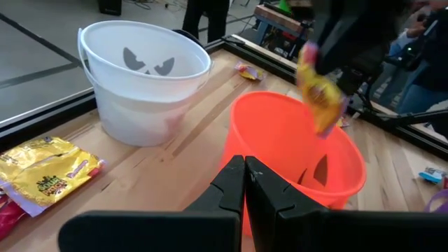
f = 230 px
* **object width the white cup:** 0.144 m.
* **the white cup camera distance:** 0.241 m.
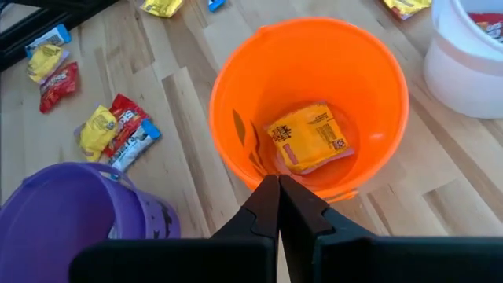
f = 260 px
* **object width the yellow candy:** 0.076 m.
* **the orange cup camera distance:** 0.300 m.
